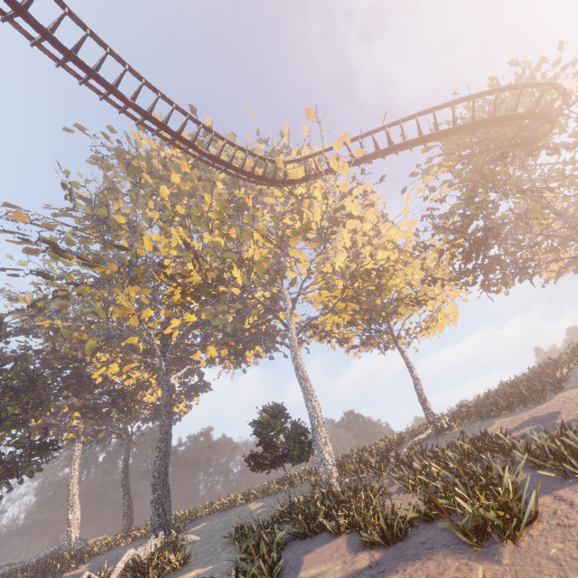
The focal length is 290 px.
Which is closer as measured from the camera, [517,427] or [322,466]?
[517,427]

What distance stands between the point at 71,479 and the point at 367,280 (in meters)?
43.2

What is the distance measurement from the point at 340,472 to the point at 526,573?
1759 centimetres

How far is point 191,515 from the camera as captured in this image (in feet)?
91.3

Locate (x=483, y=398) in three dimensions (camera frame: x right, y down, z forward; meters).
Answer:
(16.74, 9.44, 24.86)

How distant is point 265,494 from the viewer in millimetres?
25562

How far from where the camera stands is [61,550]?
3147cm

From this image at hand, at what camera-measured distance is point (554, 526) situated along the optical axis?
20.3 ft

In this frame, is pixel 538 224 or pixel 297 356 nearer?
pixel 538 224

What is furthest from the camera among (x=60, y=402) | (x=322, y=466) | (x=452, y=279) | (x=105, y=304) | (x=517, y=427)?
(x=60, y=402)

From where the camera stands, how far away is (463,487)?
9.13 m

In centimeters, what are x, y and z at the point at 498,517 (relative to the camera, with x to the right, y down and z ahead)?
(494, 541, 682)

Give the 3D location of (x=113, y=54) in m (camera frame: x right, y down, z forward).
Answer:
(-8.17, -10.90, 13.45)

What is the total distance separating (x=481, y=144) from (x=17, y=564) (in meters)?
60.9

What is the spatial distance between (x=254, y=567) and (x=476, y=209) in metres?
19.3

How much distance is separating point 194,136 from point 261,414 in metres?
18.8

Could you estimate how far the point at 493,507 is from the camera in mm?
6941

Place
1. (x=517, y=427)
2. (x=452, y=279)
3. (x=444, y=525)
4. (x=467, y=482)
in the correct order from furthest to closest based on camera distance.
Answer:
(x=452, y=279) → (x=517, y=427) → (x=467, y=482) → (x=444, y=525)

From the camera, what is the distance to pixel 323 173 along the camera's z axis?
21.0 meters

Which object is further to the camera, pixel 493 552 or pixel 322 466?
pixel 322 466

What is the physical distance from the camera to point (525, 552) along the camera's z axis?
19.2 feet

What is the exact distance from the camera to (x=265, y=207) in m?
30.1

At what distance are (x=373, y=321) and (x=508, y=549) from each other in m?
20.5
